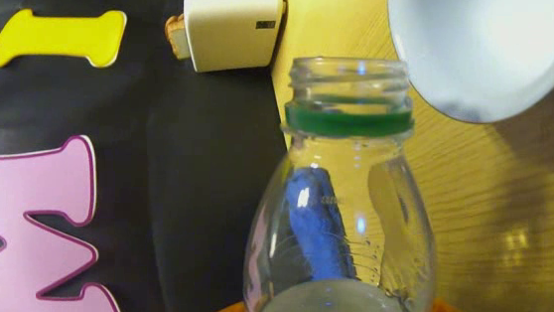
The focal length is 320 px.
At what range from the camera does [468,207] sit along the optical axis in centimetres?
16.1

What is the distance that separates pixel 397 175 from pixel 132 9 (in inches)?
22.25

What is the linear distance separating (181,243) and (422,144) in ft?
1.191

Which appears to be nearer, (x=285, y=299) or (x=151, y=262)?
(x=285, y=299)

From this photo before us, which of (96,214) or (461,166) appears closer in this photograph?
(461,166)

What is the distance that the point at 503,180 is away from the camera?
133mm

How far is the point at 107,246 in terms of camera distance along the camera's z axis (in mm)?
395

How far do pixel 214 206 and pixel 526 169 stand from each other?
41.1cm

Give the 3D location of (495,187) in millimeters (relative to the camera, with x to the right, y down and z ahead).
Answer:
(114, 20, 138)

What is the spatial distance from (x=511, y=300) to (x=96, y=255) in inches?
18.71

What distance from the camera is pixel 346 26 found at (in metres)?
0.276

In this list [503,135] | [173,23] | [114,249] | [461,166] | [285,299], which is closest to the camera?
[285,299]

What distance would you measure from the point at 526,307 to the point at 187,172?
0.452 metres

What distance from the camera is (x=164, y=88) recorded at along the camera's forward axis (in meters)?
0.517

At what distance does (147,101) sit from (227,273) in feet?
1.091

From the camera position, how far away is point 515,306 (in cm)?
12.2

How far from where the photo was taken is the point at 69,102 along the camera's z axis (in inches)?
18.12

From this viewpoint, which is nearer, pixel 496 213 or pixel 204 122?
pixel 496 213

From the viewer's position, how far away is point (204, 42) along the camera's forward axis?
46.6 cm

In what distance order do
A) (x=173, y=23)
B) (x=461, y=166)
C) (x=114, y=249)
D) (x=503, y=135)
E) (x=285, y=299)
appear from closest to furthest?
(x=285, y=299)
(x=503, y=135)
(x=461, y=166)
(x=114, y=249)
(x=173, y=23)

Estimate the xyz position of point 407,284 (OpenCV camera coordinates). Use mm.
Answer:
(33, 39, 73)

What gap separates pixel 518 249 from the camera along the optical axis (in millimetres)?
124

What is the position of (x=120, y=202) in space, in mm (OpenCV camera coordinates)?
(-234, 76, 426)
